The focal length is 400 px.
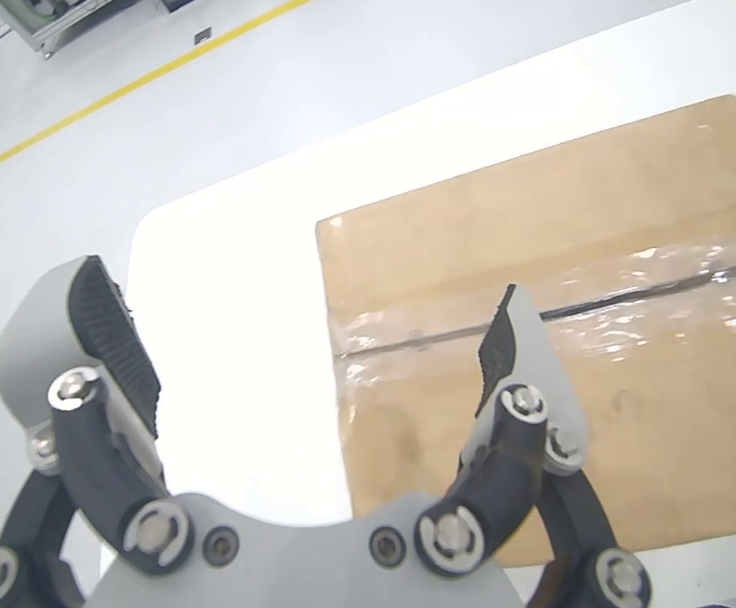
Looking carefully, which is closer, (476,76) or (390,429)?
(390,429)

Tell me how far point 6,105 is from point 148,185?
2.05m

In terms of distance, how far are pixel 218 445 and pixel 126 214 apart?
150.6cm

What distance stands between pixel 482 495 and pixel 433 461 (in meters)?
0.18

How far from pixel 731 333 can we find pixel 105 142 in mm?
2364

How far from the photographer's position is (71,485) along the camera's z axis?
65 millimetres

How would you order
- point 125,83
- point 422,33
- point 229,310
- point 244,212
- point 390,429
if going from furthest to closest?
1. point 125,83
2. point 422,33
3. point 244,212
4. point 229,310
5. point 390,429

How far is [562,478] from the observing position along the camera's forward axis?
0.09 meters

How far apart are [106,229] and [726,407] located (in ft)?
6.23

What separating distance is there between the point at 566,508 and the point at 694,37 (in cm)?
66.2

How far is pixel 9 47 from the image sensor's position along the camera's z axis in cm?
277.8

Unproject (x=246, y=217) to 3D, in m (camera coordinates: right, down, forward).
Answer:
(-0.179, -0.128, 0.560)

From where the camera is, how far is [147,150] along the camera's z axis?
5.468 ft

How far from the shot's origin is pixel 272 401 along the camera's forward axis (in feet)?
1.46

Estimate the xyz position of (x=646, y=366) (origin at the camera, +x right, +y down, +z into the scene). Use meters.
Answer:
(0.148, 0.033, 0.229)

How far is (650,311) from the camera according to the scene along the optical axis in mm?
238

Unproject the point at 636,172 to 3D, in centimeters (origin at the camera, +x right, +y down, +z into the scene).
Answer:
(17.7, -8.7, 27.1)

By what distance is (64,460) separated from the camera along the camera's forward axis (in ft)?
0.22

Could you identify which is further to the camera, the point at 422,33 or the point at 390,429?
the point at 422,33

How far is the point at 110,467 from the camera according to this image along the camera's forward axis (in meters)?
0.07

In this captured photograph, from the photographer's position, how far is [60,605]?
0.06 meters

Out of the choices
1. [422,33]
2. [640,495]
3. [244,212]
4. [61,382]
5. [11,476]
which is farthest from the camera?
[422,33]

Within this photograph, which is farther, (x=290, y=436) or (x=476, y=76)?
(x=476, y=76)
